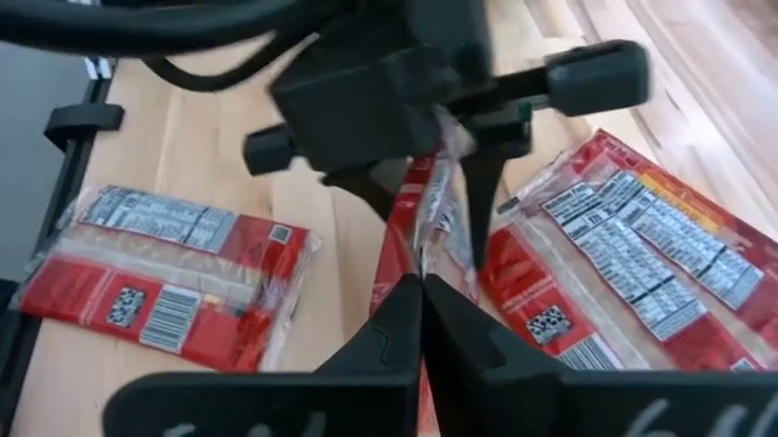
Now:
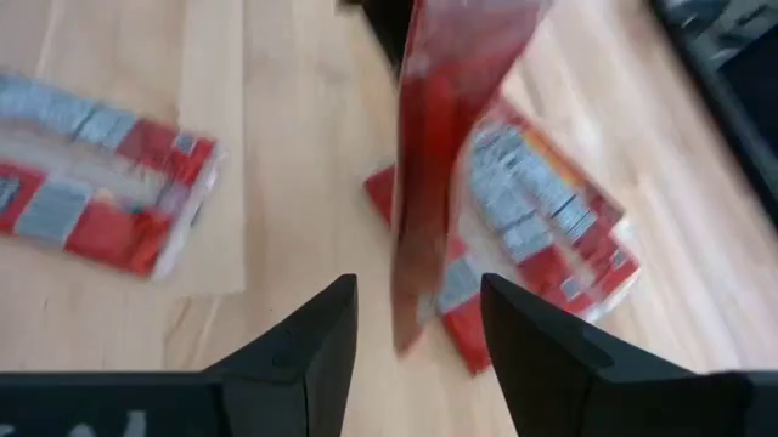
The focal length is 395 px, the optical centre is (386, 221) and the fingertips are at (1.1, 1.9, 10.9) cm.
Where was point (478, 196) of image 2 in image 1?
[593, 260]
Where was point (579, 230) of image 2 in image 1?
[741, 289]
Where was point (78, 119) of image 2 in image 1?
[187, 227]
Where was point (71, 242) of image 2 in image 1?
[185, 349]
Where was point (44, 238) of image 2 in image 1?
[163, 347]
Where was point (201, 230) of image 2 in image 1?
[300, 322]
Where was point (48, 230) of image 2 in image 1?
[165, 340]
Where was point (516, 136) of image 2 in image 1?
[633, 181]
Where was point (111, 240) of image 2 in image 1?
[219, 345]
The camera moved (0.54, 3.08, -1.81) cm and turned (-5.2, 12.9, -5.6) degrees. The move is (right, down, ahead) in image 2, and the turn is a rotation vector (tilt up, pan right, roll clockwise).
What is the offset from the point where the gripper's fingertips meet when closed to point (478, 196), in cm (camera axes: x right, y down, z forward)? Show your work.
Same point in image 1: (593, 260)
Lens distortion: small
Corrected for the turn = (593, 260) rotated by (5.2, -12.9, 5.6) degrees = (487, 236)
Parallax in y = 236 − 196 = 40 px
Pixels from centre = 236 − 221 = 15 px
Depth = (focal length × move down − pixels from centre × move ahead) / parallax = (395 × 3.08 − 15 × (-1.81)) / 40 = (1216.6 − (-27.15)) / 40 = 1243.75 / 40 = 31.1 cm
Right of the camera = (x − centre x) × depth / focal length = (478 − 386) × 31.1 / 395 = 7.2 cm
Down from the camera = (y − centre y) × depth / focal length = (196 − 221) × 31.1 / 395 = -2.0 cm
From the fingertips = (right, down, depth) − fingertips = (7.2, -2.0, 31.1) − (1.1, 1.9, 10.9) = (6.1, -3.9, 20.2) cm
Is that point where the fingertips would close? no
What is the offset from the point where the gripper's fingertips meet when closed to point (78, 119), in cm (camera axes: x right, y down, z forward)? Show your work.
Same point in image 1: (187, 227)
Lens distortion: small
Corrected for the turn = (187, 227) rotated by (5.2, -12.9, 5.6) degrees = (60, 162)
Parallax in y = 162 − 119 = 43 px
Pixels from centre = 162 − 221 = -59 px
Depth = (focal length × move down − pixels from centre × move ahead) / parallax = (395 × 3.08 − (-59) × (-1.81)) / 43 = (1216.6 − 106.79) / 43 = 1109.81 / 43 = 25.8 cm
Right of the camera ≈ -20.4 cm
Down from the camera ≈ -6.7 cm
From the fingertips = (right, down, depth) − fingertips = (-20.4, -6.7, 25.8) − (1.1, 1.9, 10.9) = (-21.5, -8.6, 14.9) cm
Is that point where the fingertips would close? no
